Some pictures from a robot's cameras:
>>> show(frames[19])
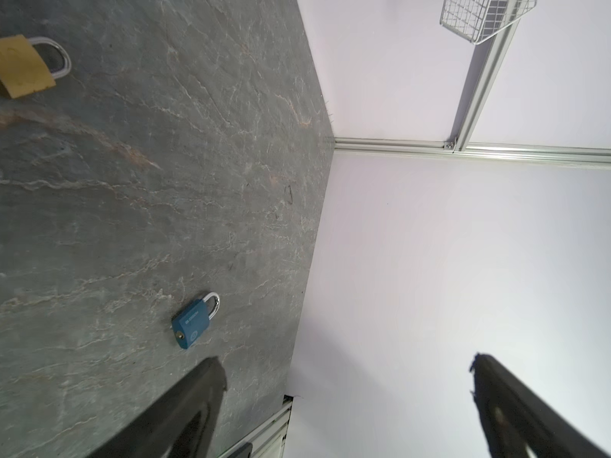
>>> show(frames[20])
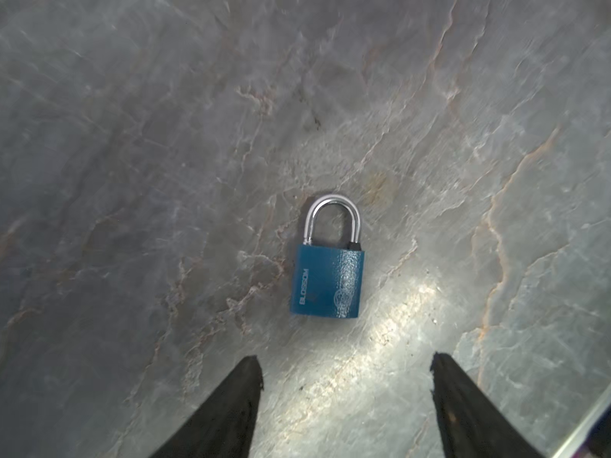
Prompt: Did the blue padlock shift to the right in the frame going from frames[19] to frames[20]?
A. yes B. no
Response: A

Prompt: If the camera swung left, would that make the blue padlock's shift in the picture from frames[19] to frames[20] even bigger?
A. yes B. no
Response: A

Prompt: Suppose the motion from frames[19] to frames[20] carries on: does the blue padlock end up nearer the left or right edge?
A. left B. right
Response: B

